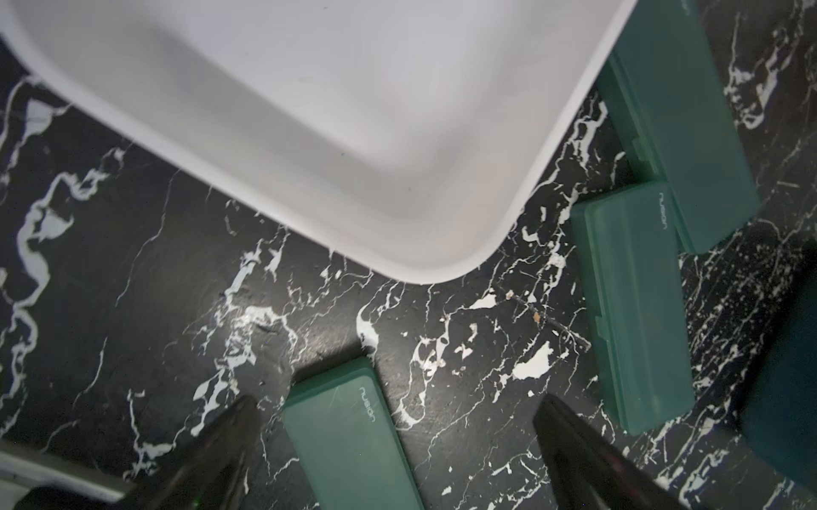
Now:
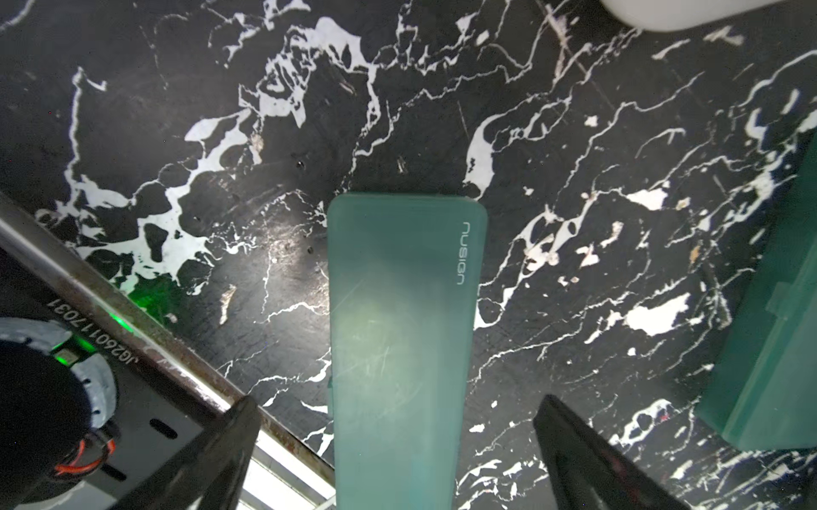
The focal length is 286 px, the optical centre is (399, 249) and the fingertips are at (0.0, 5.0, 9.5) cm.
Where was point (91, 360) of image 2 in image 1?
out of view
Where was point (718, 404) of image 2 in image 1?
[611, 404]
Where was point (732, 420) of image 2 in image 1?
[620, 414]
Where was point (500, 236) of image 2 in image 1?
[399, 367]
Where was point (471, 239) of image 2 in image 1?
[368, 394]
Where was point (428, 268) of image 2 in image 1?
[350, 422]
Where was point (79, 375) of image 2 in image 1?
out of view
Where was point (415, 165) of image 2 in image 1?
[328, 352]
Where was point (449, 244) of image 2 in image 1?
[357, 403]
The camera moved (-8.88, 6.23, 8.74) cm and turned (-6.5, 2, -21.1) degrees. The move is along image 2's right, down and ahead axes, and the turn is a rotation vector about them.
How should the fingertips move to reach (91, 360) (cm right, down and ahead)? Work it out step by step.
Match in image 1: out of view, so can't triangulate
Depth by eye ≈ 13.4 cm
Right of the camera ≈ -14.5 cm
Down from the camera ≈ 5.0 cm
Offset = (right, down, depth) − fingertips = (-14.5, 5.0, 13.4) − (0.0, 5.0, 9.5) = (-14.5, 0.0, 3.9) cm
Is that point where the fingertips would close? no
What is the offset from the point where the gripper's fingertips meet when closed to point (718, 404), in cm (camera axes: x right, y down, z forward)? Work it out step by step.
Match in image 1: (611, 404)
Lens distortion: small
With the camera's turn undone = (611, 404) rotated by (6.5, -2, 21.1) degrees = (525, 420)
Parallax in x = 525 − 718 = -193 px
Pixels from centre = 525 − 399 = 126 px
Depth = (focal length × move right − pixels from centre × move ahead) / parallax = (286 × (-8.88) − 126 × 8.74) / (-193) = (-2539.68 − 1101.24) / (-193) = -3640.92 / (-193) = 18.9 cm
Right of the camera ≈ 21.3 cm
Down from the camera ≈ 9.7 cm
Offset = (right, down, depth) − fingertips = (21.3, 9.7, 18.9) − (0.0, 5.0, 9.5) = (21.3, 4.7, 9.4) cm
Is that point where the fingertips would close? no
